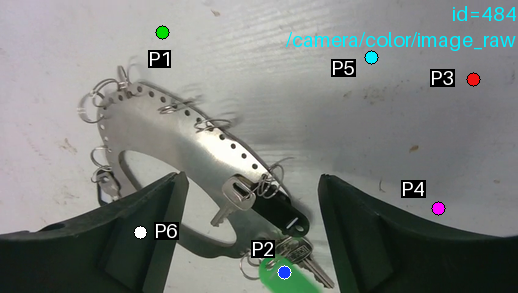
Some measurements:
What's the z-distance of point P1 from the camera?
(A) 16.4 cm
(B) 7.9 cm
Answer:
A
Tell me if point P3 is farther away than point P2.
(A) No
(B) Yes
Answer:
A
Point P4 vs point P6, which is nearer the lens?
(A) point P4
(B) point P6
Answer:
B
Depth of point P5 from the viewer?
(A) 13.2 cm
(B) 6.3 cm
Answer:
A
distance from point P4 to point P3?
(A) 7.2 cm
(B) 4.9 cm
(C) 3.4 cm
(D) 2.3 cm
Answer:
A
